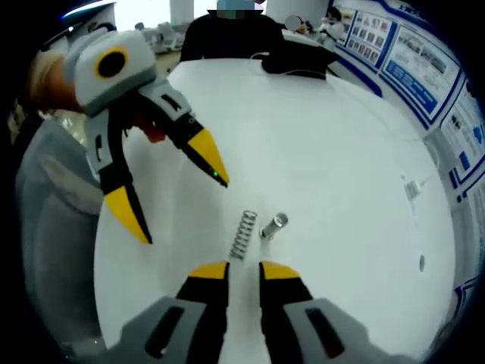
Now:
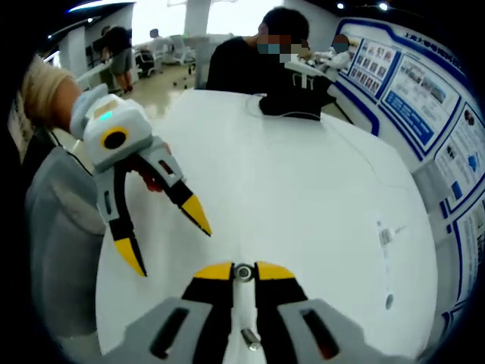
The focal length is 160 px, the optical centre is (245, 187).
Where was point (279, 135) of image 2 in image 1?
[287, 90]
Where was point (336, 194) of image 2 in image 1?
[356, 144]
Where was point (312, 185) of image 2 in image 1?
[331, 134]
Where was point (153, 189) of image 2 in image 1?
[155, 140]
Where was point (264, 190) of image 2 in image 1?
[282, 138]
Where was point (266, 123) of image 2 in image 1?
[271, 81]
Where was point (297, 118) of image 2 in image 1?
[302, 77]
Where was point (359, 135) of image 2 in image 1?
[367, 95]
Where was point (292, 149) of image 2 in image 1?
[304, 101]
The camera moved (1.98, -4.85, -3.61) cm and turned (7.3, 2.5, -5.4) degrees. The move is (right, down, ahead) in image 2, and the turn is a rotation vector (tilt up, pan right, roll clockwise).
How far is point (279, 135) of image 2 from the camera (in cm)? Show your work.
Match in image 1: (287, 90)
Lens distortion: too large to triangulate
Depth by eye ≈ 40.0 cm
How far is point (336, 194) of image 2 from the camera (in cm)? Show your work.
Match in image 1: (356, 144)
Lens distortion: too large to triangulate
Depth by eye ≈ 32.0 cm
